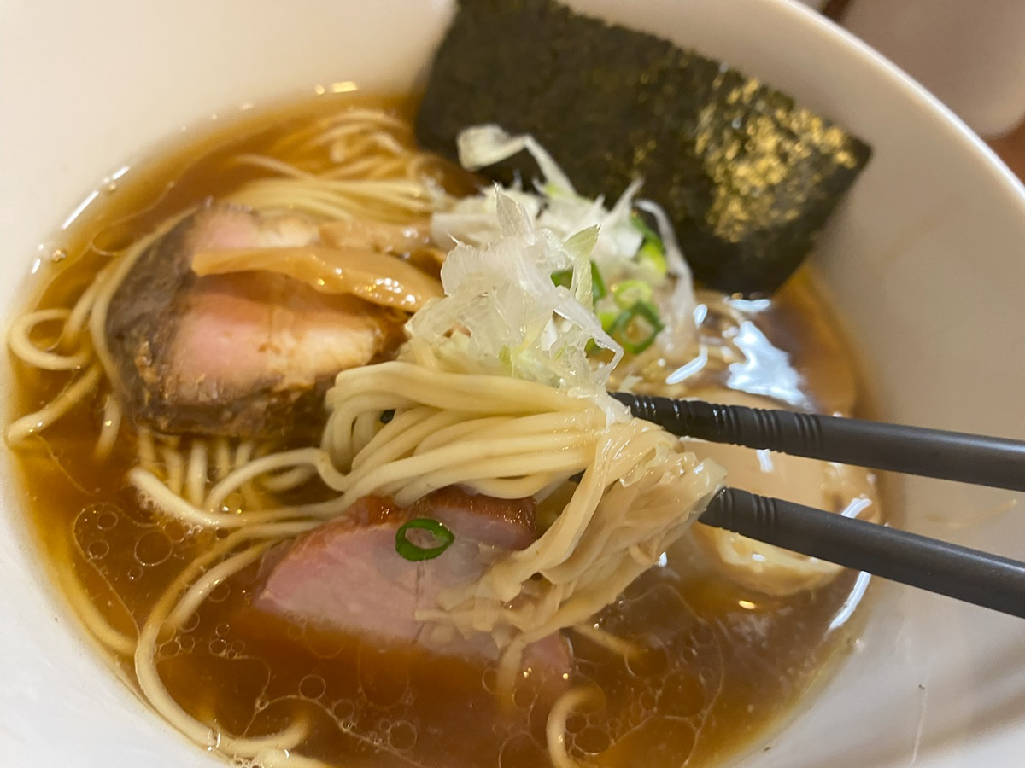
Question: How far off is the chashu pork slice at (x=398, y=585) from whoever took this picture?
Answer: It's roughly 186mm from the lens.

